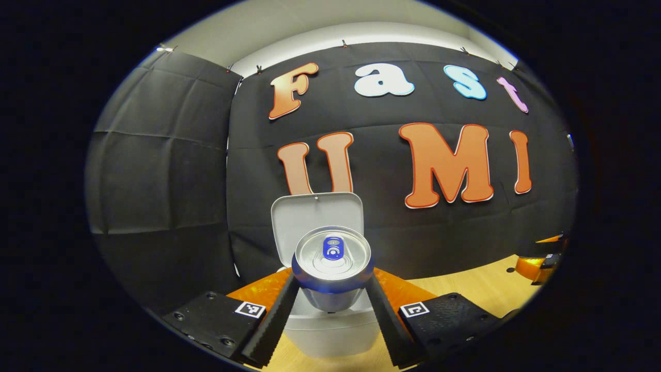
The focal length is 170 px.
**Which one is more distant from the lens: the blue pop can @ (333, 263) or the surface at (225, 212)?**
It would be the surface at (225, 212).

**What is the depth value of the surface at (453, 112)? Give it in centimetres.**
Estimated at 45.4 cm.

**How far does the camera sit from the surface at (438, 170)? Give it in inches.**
About 19.0 in.

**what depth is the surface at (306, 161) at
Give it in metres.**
Its depth is about 0.647 m.

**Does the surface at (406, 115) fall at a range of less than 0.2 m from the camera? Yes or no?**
no

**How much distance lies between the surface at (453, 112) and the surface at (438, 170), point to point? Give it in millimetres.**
They're about 298 mm apart.

